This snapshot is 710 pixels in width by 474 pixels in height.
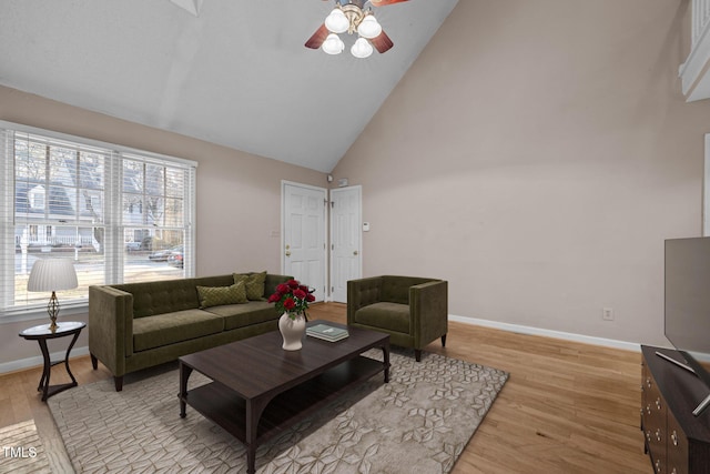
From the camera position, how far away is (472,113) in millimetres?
4414

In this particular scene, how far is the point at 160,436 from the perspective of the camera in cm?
190

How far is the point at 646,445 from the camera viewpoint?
179 centimetres

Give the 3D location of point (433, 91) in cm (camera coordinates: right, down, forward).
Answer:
(120, -223, 477)

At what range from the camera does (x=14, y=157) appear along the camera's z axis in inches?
113

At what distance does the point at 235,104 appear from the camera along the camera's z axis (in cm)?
400

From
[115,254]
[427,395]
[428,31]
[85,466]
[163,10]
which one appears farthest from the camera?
[428,31]

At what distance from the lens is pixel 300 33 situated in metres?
3.65

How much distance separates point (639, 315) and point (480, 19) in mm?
4189

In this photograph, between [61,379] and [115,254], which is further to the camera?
[115,254]

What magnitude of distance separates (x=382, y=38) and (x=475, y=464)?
3147 mm

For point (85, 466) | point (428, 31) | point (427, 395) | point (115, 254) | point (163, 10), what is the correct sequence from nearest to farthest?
point (85, 466)
point (427, 395)
point (163, 10)
point (115, 254)
point (428, 31)

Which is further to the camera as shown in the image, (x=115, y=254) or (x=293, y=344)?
(x=115, y=254)

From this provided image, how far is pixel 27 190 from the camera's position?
115 inches

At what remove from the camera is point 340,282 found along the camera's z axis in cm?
596

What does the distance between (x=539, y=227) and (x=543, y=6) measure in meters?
2.74

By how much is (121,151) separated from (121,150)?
0.8 inches

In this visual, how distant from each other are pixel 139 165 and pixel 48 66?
114cm

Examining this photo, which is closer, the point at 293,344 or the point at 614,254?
the point at 293,344

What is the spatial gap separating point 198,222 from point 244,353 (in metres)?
2.56

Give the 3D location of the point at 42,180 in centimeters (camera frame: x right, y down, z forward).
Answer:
(-303, -55, 301)

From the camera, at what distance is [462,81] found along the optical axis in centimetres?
449

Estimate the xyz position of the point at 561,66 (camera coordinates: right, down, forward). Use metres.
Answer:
(2.50, -2.07, 3.76)
